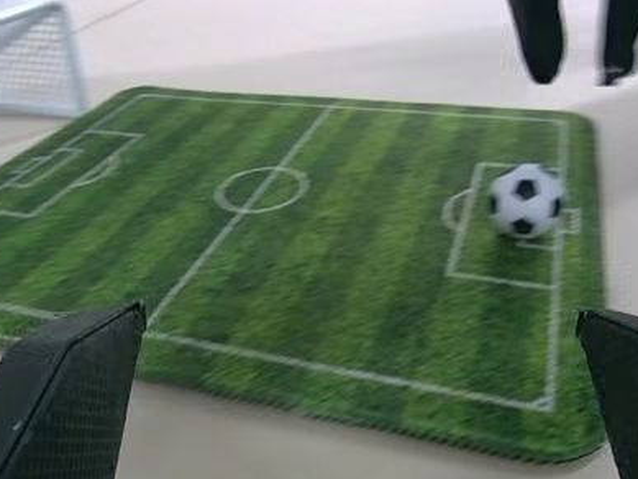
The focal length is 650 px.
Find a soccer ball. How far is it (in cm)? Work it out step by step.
Location: (525, 196)
Opposite edges: (489, 201), (563, 201)
Size in pixels = 563 - 489 = 74 px
Actual size: about 2.2 cm
Depth = focal length * actual size / size in pixels = 650 * 2.2 / 74 = 19.3 cm
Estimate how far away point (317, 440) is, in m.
0.15
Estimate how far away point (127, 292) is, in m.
0.20
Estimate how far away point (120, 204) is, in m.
0.24
